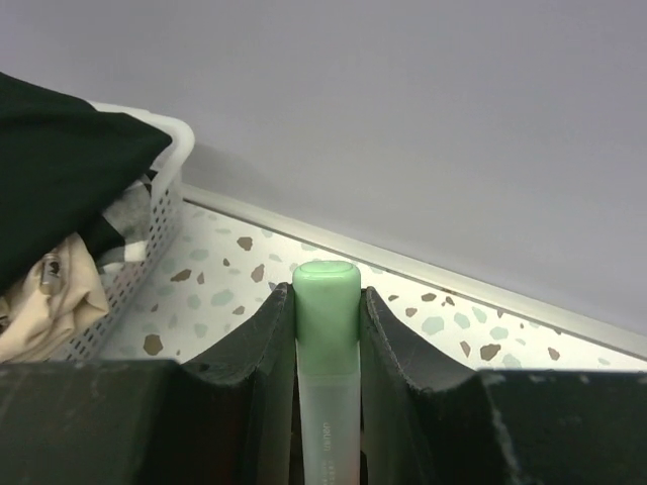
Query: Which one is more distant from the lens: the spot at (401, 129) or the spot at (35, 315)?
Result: The spot at (401, 129)
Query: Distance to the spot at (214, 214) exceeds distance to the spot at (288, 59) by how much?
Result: Roughly 13.2 cm
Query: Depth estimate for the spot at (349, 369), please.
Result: Roughly 13.4 cm
